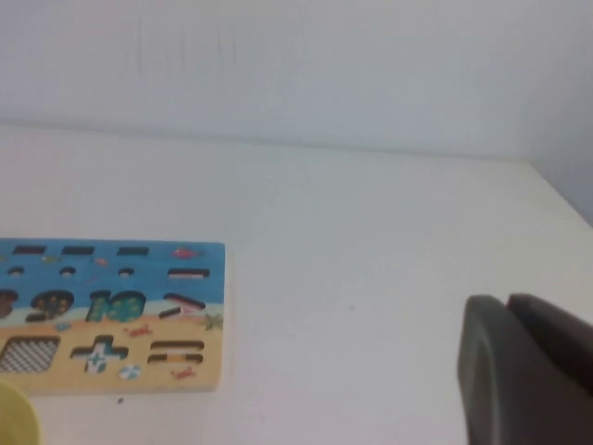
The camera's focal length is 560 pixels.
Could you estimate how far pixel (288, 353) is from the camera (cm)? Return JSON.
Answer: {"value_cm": 39.4}
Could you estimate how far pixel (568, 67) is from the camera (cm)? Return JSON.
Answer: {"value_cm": 73.6}
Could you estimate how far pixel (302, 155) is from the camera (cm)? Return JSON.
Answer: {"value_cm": 75.9}
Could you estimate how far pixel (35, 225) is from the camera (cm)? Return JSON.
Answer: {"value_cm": 53.6}
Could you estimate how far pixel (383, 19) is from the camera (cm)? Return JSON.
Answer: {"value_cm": 69.6}
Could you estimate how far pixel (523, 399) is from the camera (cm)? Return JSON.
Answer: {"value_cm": 7.5}
